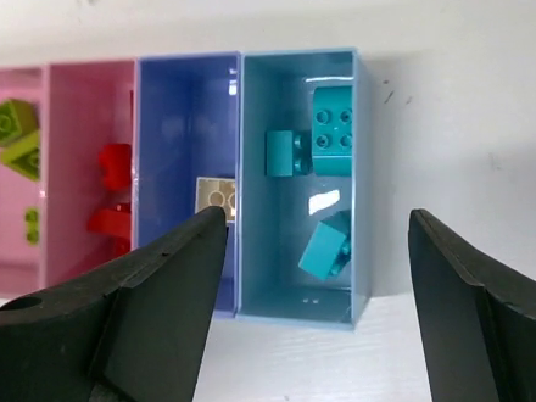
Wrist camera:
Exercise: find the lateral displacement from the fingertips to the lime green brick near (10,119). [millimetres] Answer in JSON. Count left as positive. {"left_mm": 266}
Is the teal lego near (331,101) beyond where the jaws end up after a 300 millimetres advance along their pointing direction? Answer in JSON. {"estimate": false}
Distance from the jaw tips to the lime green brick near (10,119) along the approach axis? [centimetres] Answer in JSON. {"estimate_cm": 19.7}
